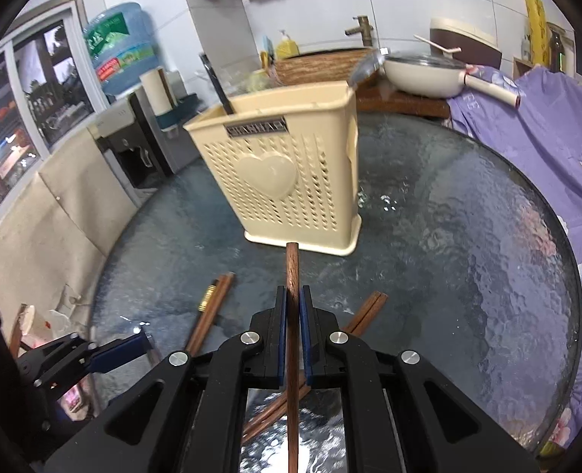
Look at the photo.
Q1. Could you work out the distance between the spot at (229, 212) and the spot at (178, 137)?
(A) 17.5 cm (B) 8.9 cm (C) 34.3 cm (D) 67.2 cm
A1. (D) 67.2 cm

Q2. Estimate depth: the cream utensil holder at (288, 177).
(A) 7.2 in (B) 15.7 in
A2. (A) 7.2 in

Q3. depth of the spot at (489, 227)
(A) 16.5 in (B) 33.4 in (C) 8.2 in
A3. (C) 8.2 in

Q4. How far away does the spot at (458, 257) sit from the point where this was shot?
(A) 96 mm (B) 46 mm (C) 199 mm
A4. (C) 199 mm

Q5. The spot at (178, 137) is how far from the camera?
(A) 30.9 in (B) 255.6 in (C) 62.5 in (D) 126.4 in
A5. (A) 30.9 in

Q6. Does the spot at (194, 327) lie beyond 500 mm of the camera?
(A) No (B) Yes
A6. (A) No

